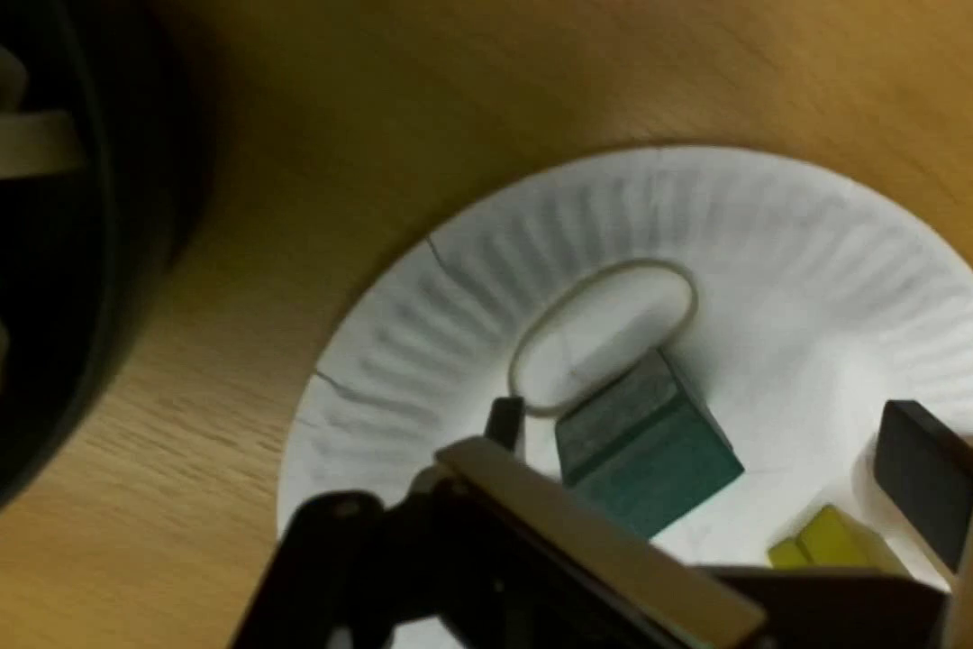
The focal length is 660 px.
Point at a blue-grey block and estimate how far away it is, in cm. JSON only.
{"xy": [654, 464], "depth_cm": 17.1}
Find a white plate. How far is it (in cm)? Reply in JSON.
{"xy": [811, 262], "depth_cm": 18.7}
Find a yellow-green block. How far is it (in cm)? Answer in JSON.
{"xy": [832, 541], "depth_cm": 21.5}
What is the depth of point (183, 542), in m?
0.21
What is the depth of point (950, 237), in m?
0.20
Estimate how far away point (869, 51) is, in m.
0.18
